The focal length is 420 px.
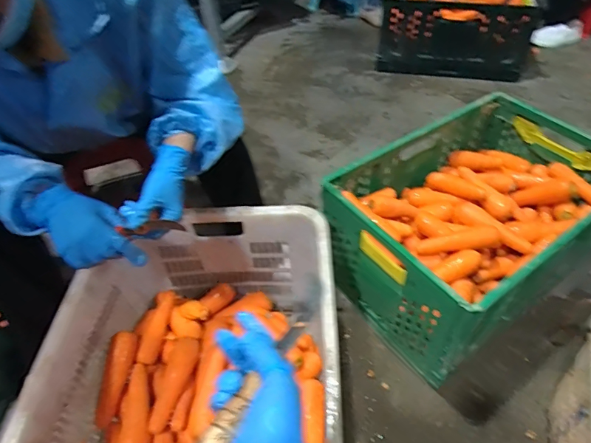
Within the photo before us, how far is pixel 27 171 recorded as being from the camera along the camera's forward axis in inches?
23.35

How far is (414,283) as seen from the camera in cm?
73.9

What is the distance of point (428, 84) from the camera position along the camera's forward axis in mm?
1722

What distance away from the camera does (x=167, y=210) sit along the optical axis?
64.9 cm

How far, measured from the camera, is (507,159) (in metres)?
1.108

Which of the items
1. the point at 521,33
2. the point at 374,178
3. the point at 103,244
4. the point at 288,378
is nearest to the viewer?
the point at 288,378

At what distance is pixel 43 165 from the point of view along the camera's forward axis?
639 millimetres

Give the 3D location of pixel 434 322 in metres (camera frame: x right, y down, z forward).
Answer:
(0.247, 0.180, 0.729)

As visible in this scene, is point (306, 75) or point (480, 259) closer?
point (480, 259)

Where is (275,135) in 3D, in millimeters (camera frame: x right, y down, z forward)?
(-73, -315, 1533)

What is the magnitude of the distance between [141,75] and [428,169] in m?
0.748

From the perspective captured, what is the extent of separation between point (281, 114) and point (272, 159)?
1.174 ft

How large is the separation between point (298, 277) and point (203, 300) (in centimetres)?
21.5

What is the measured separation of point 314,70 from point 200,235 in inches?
51.14

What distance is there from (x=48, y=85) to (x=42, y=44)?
89 mm

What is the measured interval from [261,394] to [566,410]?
2.045 ft

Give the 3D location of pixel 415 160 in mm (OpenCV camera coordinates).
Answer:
(307, -155, 1046)

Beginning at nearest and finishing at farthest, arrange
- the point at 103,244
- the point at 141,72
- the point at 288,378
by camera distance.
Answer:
1. the point at 288,378
2. the point at 103,244
3. the point at 141,72

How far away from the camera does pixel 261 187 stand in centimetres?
131.1

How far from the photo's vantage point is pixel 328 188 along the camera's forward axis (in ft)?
2.746

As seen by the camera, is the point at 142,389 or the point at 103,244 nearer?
the point at 103,244

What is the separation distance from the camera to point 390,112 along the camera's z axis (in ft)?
5.259
